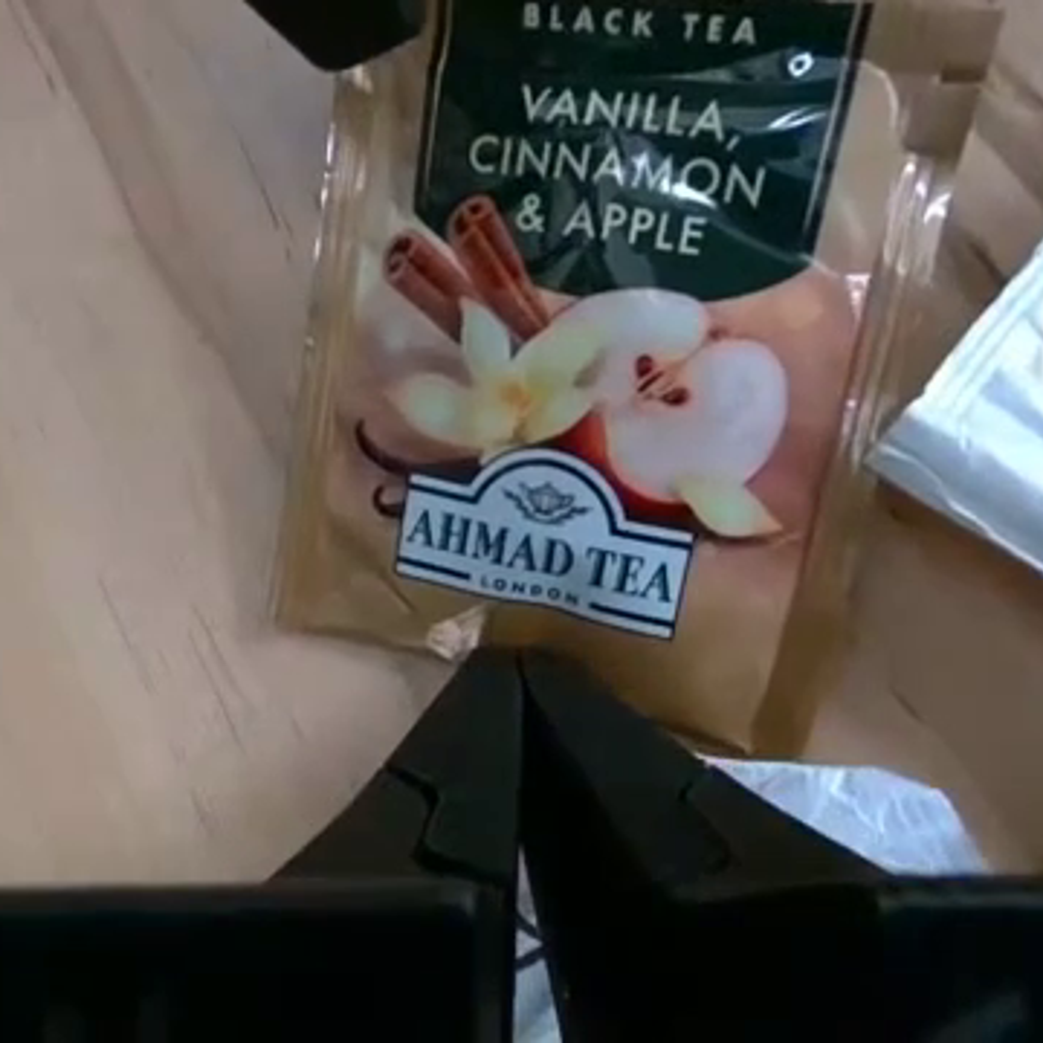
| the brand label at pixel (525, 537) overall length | 3 cm |
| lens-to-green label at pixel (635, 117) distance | 9 cm |
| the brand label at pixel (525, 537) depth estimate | 10 cm |
